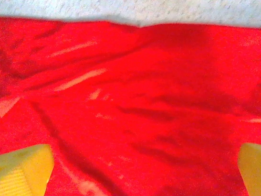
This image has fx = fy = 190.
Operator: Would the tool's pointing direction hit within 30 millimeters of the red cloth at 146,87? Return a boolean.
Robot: False
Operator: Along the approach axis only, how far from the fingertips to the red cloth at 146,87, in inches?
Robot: 6 inches.
